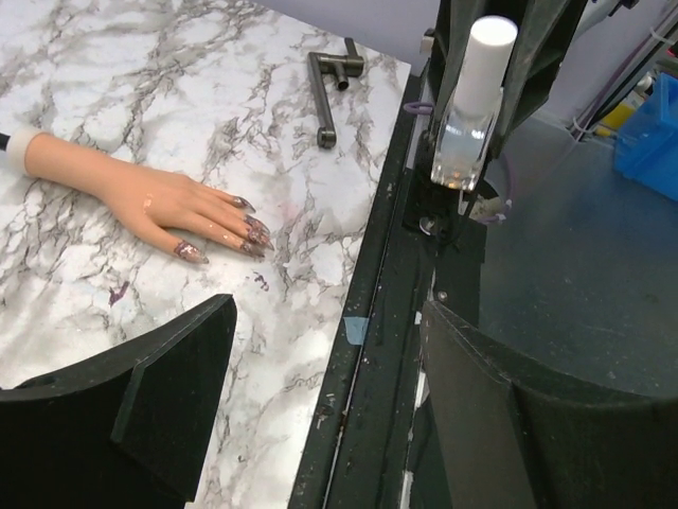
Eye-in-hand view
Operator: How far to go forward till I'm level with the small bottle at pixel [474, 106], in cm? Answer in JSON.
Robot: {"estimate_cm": 6.4}
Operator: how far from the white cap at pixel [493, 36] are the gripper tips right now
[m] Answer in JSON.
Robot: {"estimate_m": 0.109}
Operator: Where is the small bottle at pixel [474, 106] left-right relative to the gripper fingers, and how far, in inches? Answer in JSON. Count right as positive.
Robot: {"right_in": 2.2}
